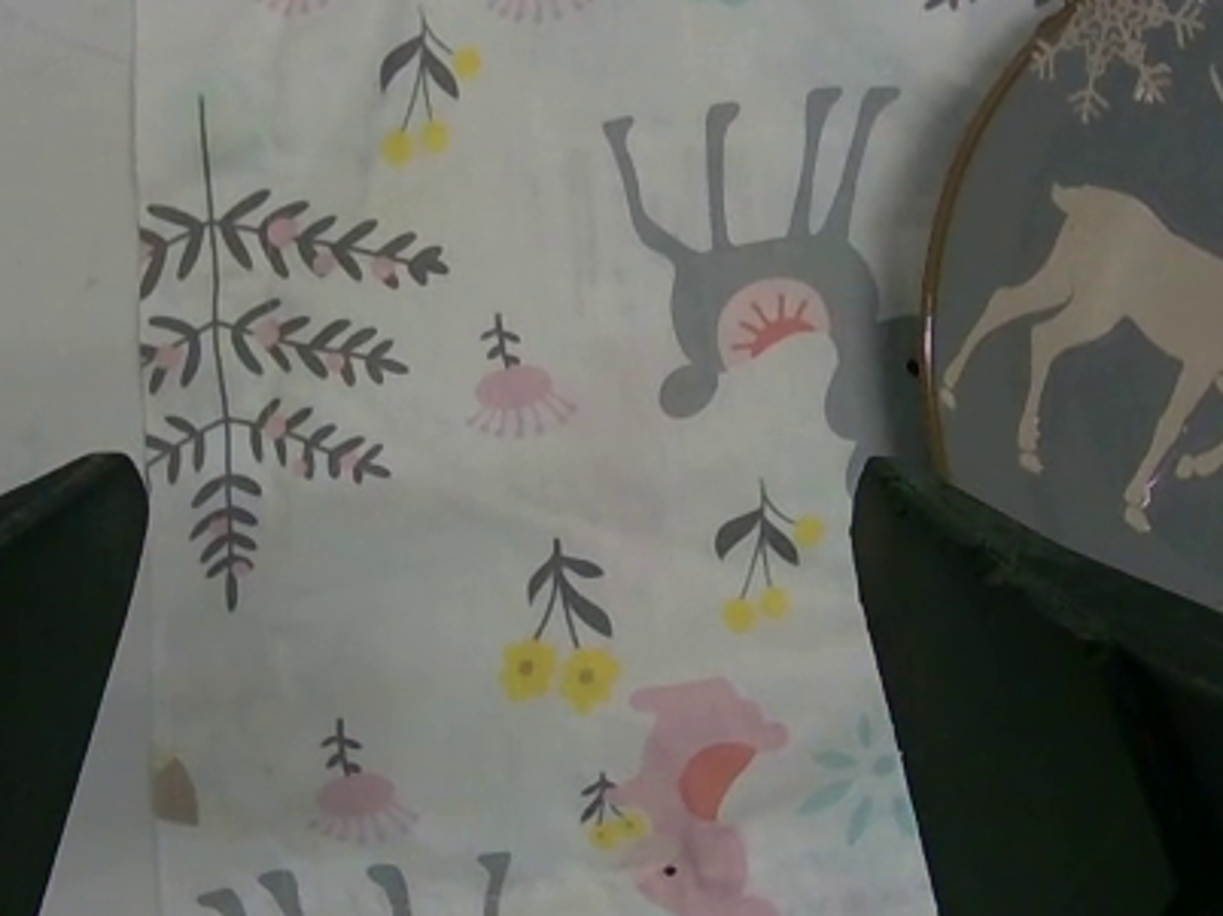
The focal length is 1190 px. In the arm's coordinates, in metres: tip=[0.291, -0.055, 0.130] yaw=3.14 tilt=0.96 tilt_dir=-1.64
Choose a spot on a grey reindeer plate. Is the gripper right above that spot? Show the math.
Grey reindeer plate: pixel (1215, 296)
Spot straight below the gripper: (468, 463)
Offset right in the picture ≈ 0.183 m
Offset up in the picture ≈ 0.039 m
Picture right, in the arm's axes = (cos(yaw), sin(yaw)) = (cos(3.14), sin(3.14)) = (-1.000, 0.002)
Picture up, in the arm's axes = (-sin(yaw), cos(yaw)) = (-0.002, -1.000)
Move = offset right · picture right + offset up · picture up = 0.183 · (-1.000, 0.002) + 0.039 · (-0.002, -1.000) = (-0.183, -0.039) m
Target = tip + move = (0.291, -0.055) + (-0.183, -0.039) = (0.108, -0.094) m
Distance to move = √((-0.183)² + (-0.039)²) = 0.187 m
Lined up (within 0.02 m)? 0.187 ≥ 0.02, so no
